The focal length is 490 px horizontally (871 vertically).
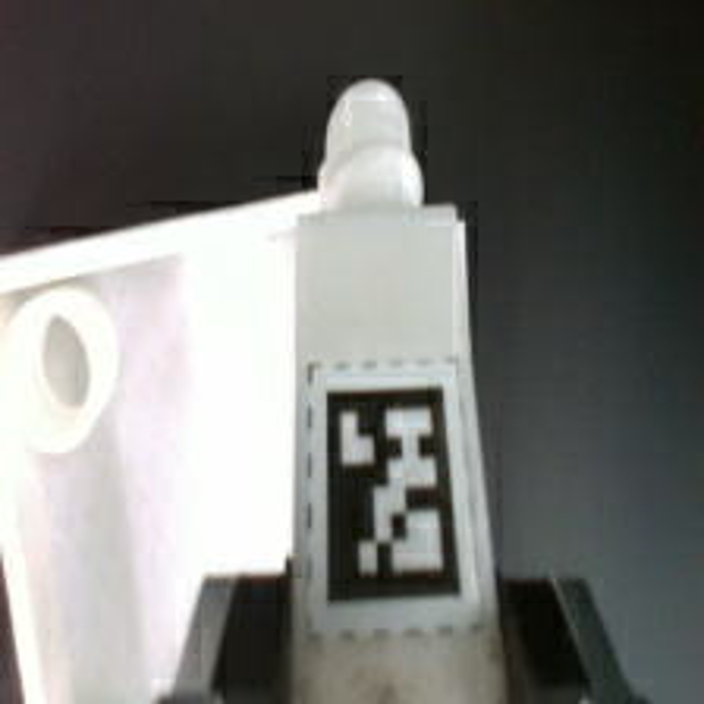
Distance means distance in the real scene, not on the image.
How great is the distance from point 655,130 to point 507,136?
82 millimetres

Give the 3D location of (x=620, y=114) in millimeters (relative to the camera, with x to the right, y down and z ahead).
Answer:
(132, -65, 250)

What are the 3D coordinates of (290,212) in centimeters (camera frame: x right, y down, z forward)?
(-2.6, -3.0, 19.5)

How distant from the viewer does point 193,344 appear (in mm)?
214

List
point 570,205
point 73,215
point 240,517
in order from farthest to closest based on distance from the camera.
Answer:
point 570,205
point 240,517
point 73,215

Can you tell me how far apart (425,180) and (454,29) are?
4.0 centimetres

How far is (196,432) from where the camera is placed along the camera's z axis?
218mm

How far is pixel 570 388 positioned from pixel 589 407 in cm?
1.3

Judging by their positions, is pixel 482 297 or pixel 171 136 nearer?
pixel 171 136

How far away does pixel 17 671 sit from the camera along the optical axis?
0.21m

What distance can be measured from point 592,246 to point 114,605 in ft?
0.81

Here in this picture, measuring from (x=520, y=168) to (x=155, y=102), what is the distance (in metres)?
0.17

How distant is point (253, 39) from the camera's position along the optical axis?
0.691 ft

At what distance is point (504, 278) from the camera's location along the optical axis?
0.801 feet

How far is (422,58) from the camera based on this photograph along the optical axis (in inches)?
8.91

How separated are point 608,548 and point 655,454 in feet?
0.13

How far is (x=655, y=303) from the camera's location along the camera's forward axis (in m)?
0.26

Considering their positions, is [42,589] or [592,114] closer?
[42,589]

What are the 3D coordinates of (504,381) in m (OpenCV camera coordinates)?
(0.074, 0.010, 0.249)

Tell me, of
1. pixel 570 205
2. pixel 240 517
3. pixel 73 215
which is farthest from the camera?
pixel 570 205

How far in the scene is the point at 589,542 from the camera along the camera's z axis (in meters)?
0.27

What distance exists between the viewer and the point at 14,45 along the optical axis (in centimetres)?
19.5
